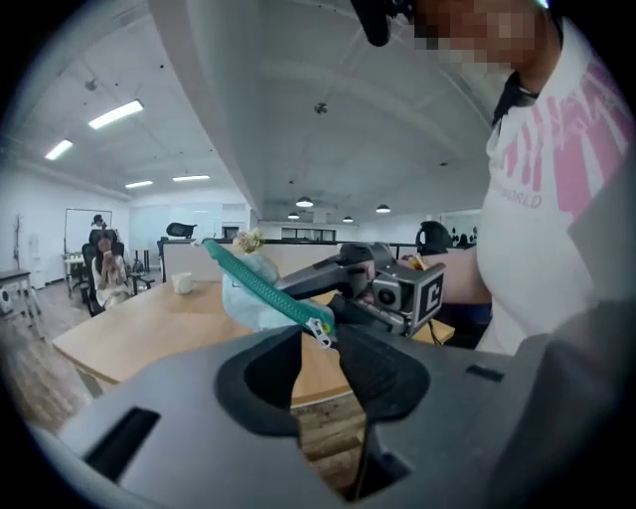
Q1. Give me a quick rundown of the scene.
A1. It's a wide fisheye view of a bright office, with dark gripper jaws in the foreground and a light wood table beyond them. A light blue pouch with a green zipper is by the gripper, next to another dark gripper-like device. A person stands close on the right, and someone else is seated at the back left.

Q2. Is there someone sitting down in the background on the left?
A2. Yes, on an office chair.

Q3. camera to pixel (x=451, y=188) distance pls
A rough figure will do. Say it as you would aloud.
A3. thirteen feet

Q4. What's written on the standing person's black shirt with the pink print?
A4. The shirt is actually white, and the only part of the pink print I can read clearly is "WORLD".

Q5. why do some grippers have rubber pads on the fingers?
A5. Rubber adds friction and a bit of give, so the gripper can hold things securely without squeezing as hard.

